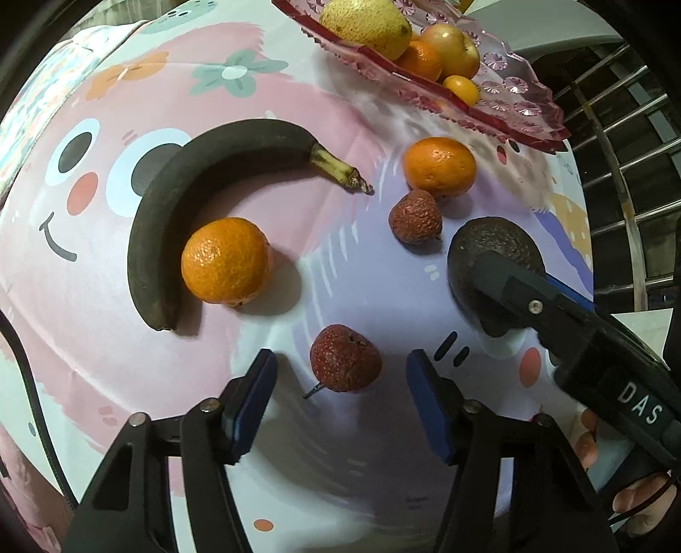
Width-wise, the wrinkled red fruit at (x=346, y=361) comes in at 3cm.
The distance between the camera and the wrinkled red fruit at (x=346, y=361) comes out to 11cm.
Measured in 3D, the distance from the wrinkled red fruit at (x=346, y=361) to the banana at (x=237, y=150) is 11cm.
